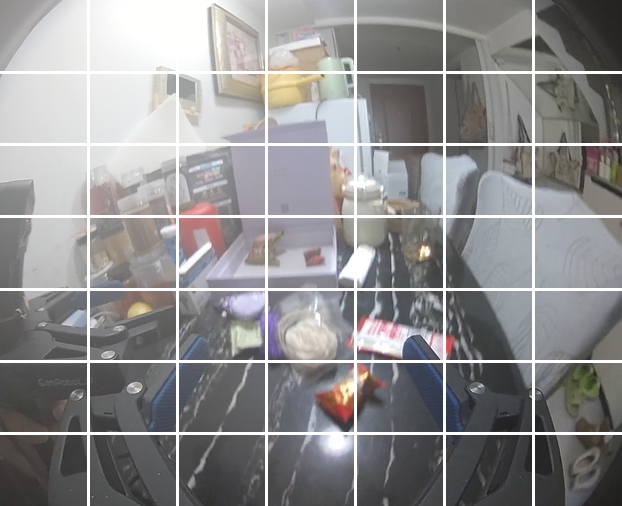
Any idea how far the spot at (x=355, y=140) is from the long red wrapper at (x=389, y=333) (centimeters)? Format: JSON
{"value_cm": 102.5}

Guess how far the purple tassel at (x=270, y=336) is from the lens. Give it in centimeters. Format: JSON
{"value_cm": 29.7}

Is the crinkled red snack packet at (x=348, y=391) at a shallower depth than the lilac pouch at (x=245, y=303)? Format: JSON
{"value": true}

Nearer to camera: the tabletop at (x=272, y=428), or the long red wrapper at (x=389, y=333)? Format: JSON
{"value": "tabletop"}

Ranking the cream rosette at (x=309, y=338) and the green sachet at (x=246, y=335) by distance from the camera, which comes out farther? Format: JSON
{"value": "green sachet"}

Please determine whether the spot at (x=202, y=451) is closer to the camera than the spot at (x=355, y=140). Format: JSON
{"value": true}

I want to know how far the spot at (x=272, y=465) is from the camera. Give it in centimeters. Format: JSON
{"value_cm": 16.9}

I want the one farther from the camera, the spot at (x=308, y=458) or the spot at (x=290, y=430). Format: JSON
{"value": "spot at (x=290, y=430)"}

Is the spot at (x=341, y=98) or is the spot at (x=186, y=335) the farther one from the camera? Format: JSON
{"value": "spot at (x=341, y=98)"}

